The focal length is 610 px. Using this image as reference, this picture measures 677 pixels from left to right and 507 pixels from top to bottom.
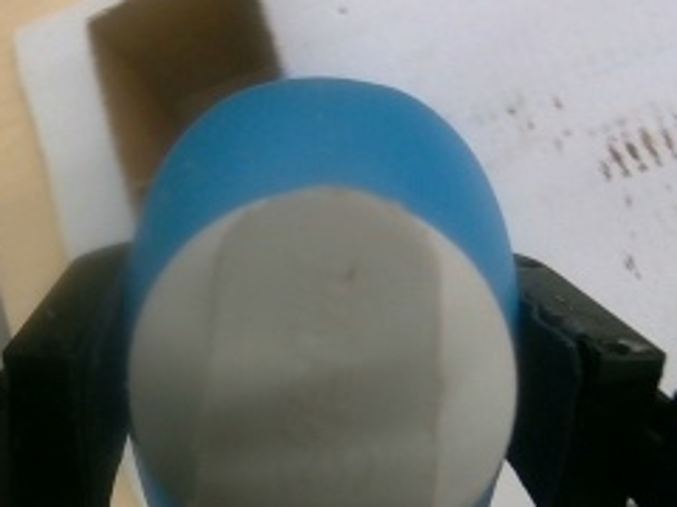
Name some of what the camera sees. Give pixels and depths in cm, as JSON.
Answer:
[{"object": "bottle", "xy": [322, 226], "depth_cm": 6.8}]

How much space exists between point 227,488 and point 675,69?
1.625 feet

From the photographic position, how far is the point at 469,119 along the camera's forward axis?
476 mm

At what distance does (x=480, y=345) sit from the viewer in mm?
70

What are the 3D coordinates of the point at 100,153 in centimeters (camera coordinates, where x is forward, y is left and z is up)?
(49.9, 20.3, 8.6)

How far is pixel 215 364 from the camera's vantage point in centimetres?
6.6

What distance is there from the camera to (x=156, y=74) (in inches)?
16.69

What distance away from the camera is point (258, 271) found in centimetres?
6.6

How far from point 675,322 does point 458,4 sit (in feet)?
0.906

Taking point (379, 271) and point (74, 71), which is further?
point (74, 71)

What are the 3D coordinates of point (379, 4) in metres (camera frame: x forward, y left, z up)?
(0.483, -0.029, 0.191)

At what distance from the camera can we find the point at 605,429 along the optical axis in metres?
0.080

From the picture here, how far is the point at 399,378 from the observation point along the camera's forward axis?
6.7cm

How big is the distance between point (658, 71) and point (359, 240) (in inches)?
18.67

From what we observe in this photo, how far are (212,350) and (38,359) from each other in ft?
0.068

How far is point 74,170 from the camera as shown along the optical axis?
1.642 ft

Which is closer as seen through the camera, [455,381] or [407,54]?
[455,381]

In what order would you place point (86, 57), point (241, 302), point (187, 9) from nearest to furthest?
point (241, 302) < point (187, 9) < point (86, 57)
